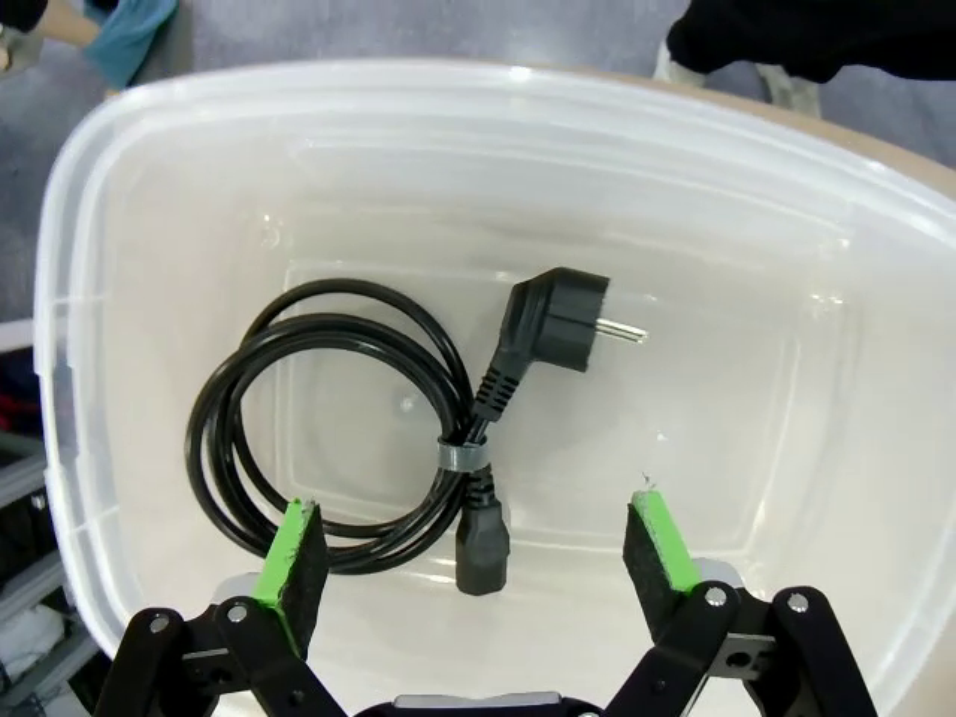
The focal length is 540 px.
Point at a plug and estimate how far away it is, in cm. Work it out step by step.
Position in the image: (553, 321)
Opposite edges: (513, 288), (556, 365)
Span in pixels = √((556 − 513)² + (365 − 288)²) = 88 px
Actual span ≈ 3.3 cm
Depth = focal length × actual span ÷ span in pixels = 540 × 3.3 ÷ 88 = 20.2 cm
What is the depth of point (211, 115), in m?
0.130
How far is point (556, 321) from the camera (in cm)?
19.3
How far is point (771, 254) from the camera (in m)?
0.197
